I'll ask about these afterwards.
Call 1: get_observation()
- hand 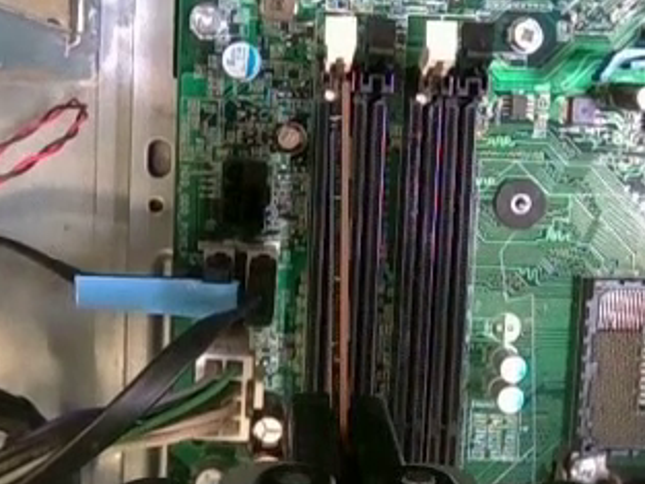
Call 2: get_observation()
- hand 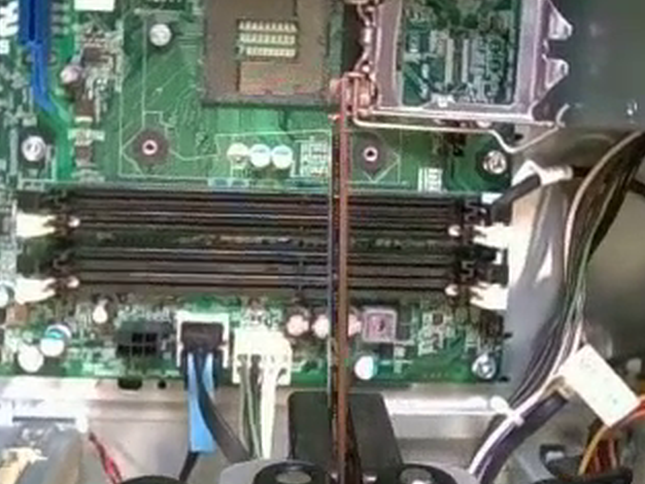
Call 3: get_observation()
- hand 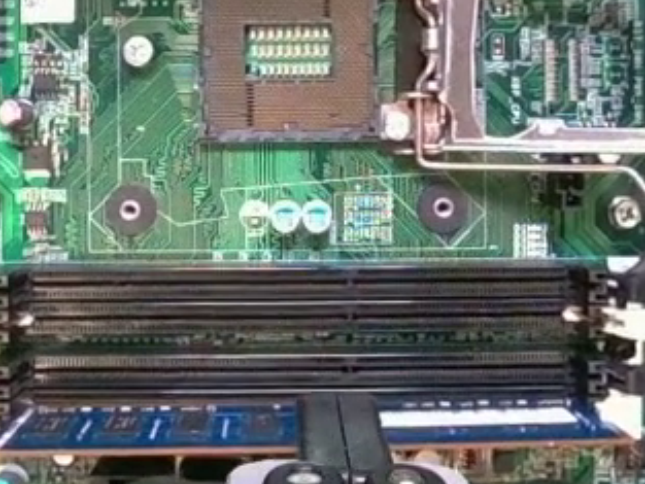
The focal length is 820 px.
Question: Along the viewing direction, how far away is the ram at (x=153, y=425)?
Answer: I'd say 7.3 inches.

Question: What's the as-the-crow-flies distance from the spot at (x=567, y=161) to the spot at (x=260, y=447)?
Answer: That's roughly 3.8 inches.

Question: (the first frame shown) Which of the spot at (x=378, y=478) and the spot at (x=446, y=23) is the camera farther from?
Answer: The spot at (x=446, y=23) is the farther one.

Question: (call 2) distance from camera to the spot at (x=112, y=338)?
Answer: About 11.1 inches from the camera.

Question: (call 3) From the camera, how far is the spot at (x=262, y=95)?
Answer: I'd estimate 7.6 inches.

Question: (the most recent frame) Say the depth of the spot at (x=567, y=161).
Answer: The spot at (x=567, y=161) sits about 7.7 inches away.

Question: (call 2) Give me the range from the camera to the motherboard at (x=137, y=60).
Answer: Roughly 10.5 inches.

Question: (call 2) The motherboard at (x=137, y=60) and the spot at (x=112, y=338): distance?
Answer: Roughly 3.8 inches in a straight line.

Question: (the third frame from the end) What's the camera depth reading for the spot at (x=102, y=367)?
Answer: About 8.0 inches from the camera.

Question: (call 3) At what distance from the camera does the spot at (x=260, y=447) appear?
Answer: Maybe 6.8 inches.

